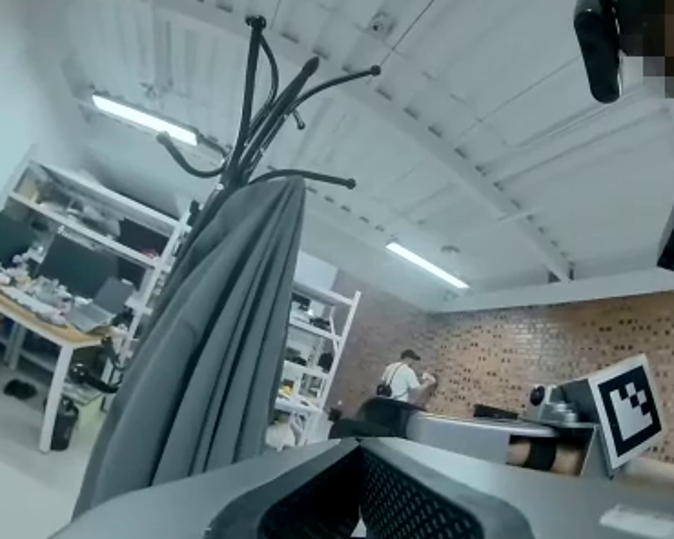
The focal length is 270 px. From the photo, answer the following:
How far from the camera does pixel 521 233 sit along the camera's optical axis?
217.1 cm

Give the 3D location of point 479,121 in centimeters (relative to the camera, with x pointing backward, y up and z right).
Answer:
(-160.7, 101.1, 93.7)

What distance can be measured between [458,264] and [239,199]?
3.540 m

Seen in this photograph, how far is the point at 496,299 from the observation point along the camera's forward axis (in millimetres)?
3219

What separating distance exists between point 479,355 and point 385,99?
2.993 metres

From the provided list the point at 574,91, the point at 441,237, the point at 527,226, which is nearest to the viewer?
the point at 574,91

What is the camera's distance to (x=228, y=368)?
26.5 cm

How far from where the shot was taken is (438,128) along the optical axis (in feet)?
5.905

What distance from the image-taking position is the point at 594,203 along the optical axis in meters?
1.678

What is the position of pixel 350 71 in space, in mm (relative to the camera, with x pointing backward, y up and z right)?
(-1638, 1318, 79)

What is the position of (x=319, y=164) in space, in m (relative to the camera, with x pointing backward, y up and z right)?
(-2.639, 1.032, -0.173)

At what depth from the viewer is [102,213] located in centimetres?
322.3

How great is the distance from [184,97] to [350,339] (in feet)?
18.401

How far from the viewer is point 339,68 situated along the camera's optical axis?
64.11 inches

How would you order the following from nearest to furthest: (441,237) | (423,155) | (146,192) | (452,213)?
(423,155) < (452,213) < (441,237) < (146,192)

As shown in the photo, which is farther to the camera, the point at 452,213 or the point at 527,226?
the point at 452,213

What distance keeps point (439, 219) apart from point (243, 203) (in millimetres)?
2699

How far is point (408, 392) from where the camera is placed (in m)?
3.309

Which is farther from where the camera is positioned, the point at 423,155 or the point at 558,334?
the point at 558,334

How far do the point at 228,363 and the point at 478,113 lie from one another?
2002mm

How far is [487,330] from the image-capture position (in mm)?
3156

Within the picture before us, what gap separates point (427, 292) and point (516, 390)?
1.972 m

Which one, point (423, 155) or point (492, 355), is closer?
point (423, 155)
